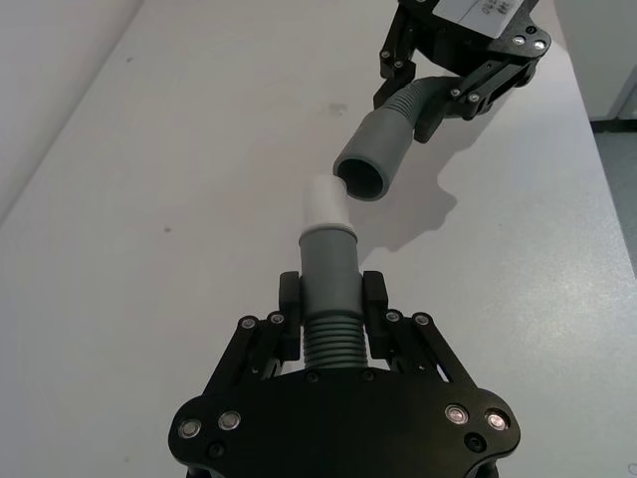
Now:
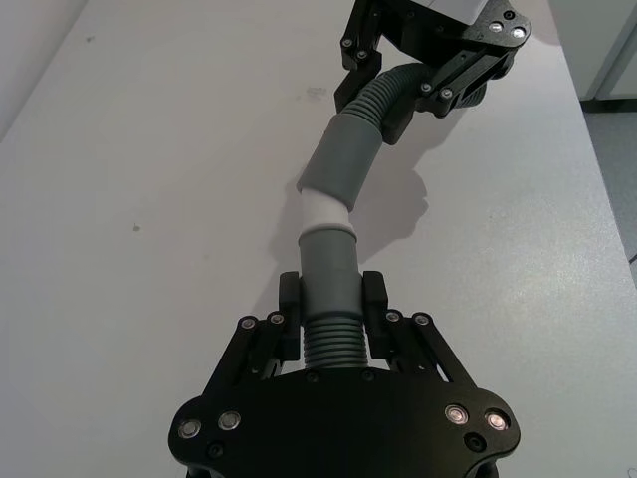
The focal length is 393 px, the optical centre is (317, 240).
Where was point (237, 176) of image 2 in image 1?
[261, 184]
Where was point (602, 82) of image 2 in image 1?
[625, 101]
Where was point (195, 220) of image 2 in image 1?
[222, 223]
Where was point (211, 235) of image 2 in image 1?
[237, 236]
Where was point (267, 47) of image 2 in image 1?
[291, 66]
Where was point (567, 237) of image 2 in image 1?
[574, 245]
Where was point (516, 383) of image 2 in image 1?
[520, 379]
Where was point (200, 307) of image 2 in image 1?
[225, 300]
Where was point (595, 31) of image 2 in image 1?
[616, 51]
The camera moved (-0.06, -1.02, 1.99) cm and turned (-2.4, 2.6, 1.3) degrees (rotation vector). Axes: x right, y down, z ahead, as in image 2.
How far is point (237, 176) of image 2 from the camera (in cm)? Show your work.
In image 1: (261, 184)
Lens distortion: small
Corrected for the turn = (261, 184) rotated by (2.4, -2.6, -1.3) degrees = (241, 168)
Shift in y = 168 - 176 = -8 px, too small to triangulate
Estimated depth ≈ 31.0 cm
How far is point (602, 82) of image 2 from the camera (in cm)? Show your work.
In image 1: (625, 101)
Lens distortion: small
Corrected for the turn = (625, 101) rotated by (2.4, -2.6, -1.3) degrees = (598, 81)
Shift in x = 598 - 602 = -4 px, too small to triangulate
Estimated depth ≈ 110.7 cm
